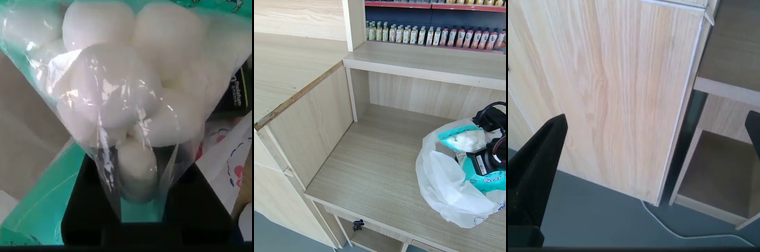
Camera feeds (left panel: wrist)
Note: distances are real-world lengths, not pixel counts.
I want to know how far point 104,79 is from point 159,112. Use a full sentence.
Point 104,79 and point 159,112 sit about 20 millimetres from each other.
I want to know how far point 165,104 is from point 139,110. Use a full sentence.
Point 165,104 and point 139,110 sit about 9 millimetres from each other.
I want to know how far point 129,114 is from point 248,217. Use a full sentence.
Point 129,114 and point 248,217 sit about 215 millimetres from each other.
How far is point 129,114 from where the picture was taken? Use a full sentence.
Relative to the camera, point 129,114 sits at a depth of 70 millimetres.
